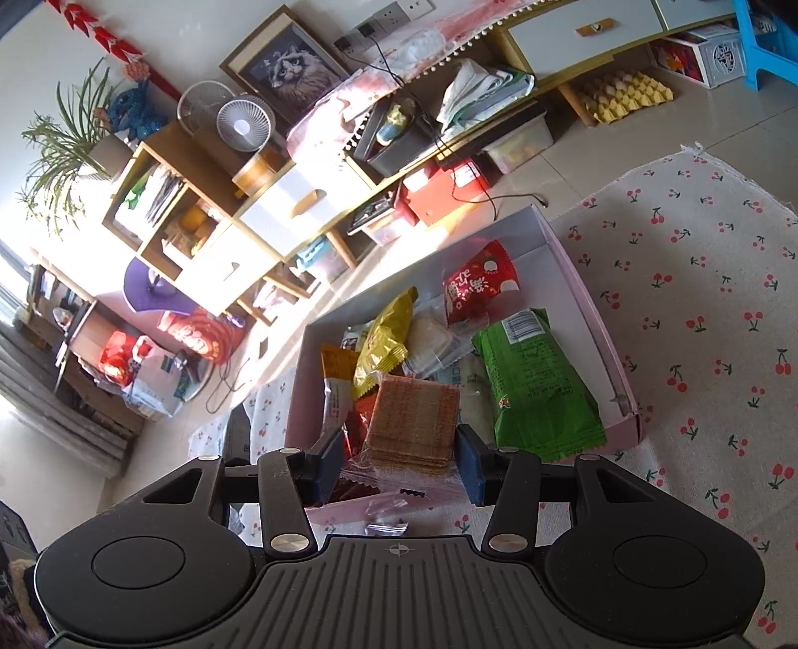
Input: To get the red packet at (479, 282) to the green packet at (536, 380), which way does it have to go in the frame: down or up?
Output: Down.
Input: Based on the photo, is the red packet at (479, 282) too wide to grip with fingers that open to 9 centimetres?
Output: No.
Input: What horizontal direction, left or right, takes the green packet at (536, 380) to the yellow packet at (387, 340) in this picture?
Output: Left.
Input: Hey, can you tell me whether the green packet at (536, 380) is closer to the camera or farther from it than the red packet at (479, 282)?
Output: Closer.
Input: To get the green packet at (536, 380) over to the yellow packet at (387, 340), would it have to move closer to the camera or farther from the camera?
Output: Farther.
